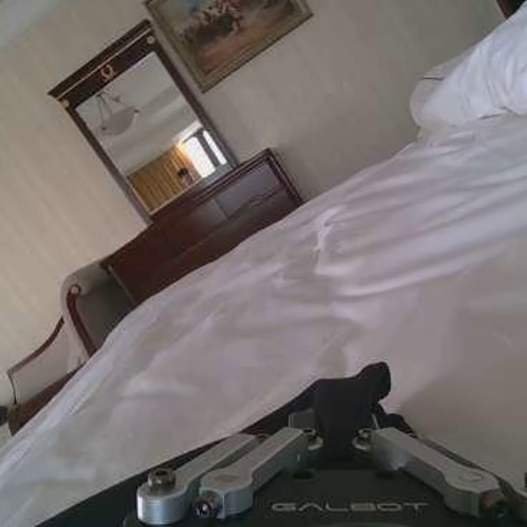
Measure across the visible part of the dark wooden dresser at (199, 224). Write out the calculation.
Physical size ≈ 114.3 cm
Edge pixels: (115, 278), (284, 172)
Apparent size = √((284 − 115)² + (278 − 172)²) = 199 px
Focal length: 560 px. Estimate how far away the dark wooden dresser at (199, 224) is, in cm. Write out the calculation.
Distance = focal length × physical size ÷ apparent size = 560 × 114.3 ÷ 199 = 321.6 cm
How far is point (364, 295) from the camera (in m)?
0.518
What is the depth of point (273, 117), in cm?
344.8
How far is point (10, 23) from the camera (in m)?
3.311
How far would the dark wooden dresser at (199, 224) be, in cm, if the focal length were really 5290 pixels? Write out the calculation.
Distance = focal length × physical size ÷ apparent size = 5290 × 114.3 ÷ 199 = 3038.4 cm
